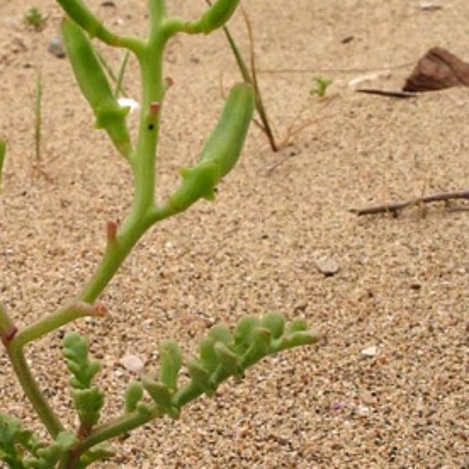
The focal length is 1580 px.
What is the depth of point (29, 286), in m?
0.357
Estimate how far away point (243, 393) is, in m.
0.318
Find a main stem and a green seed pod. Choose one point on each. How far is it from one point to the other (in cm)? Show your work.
Main stem: at (145, 135), depth ≈ 23.6 cm
Green seed pod: at (96, 87), depth ≈ 23.9 cm
Offset across the image ≈ 1.0 cm
Depth offset = 23.9 − 23.6 = 0.3 cm
Straight-line distance = √(offset across the image² + depth offset²) = √(1.0² + 0.3²) = 1.0 cm
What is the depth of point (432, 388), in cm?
31.6
